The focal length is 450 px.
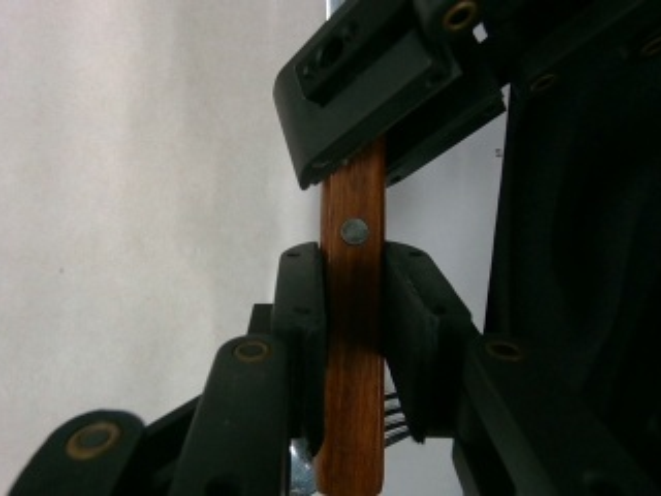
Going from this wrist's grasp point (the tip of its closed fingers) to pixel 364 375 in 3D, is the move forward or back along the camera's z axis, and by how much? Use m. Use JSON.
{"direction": "back", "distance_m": 0.026}

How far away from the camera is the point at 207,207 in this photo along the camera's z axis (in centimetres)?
14.3

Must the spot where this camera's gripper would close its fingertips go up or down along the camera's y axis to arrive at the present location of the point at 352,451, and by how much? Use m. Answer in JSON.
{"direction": "down", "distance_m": 0.033}

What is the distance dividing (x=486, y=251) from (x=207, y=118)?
0.346 ft

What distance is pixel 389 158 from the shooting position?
0.300 feet

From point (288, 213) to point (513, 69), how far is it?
0.262 ft

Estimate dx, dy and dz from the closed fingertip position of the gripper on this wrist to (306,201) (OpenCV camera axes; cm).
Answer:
(-1.3, -2.3, 3.5)

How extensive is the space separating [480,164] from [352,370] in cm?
10.0

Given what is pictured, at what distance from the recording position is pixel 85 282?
0.14 metres

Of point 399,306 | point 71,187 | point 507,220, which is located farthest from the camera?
point 507,220

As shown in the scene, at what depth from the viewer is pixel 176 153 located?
0.14 m

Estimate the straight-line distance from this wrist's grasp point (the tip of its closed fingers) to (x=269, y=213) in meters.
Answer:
0.05

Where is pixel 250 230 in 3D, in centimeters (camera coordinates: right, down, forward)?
(-2.6, -0.6, 14.6)

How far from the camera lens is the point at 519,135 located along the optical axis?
6.55 inches

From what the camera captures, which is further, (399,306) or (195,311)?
(195,311)

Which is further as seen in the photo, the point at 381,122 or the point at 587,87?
the point at 587,87

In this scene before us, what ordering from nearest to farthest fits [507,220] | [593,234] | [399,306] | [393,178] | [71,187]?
1. [399,306]
2. [393,178]
3. [71,187]
4. [507,220]
5. [593,234]

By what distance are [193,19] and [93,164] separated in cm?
5.5

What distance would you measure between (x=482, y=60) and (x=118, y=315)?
125mm

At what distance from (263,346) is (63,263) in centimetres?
10.3

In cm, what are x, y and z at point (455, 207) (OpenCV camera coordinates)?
(4.3, -1.4, 15.8)

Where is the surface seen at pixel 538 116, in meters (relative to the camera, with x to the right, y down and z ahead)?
(0.078, -0.049, 0.171)

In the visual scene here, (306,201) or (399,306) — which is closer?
(399,306)

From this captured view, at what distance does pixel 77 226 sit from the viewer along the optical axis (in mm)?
137

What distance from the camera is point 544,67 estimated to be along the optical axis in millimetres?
87

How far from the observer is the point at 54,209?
13.5 centimetres

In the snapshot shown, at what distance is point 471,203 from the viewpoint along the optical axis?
159 millimetres
